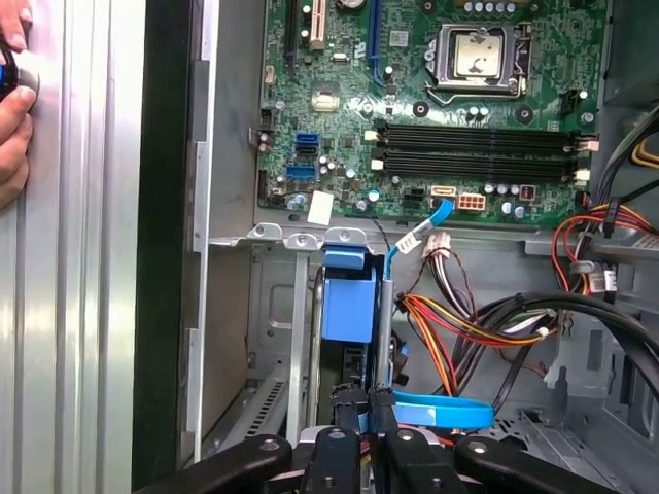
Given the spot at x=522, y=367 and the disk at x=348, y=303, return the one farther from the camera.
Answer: the spot at x=522, y=367
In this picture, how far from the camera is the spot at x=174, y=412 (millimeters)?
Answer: about 166 millimetres
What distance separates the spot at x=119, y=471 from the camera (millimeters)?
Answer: about 362 millimetres
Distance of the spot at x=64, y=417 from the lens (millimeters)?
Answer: about 363 millimetres
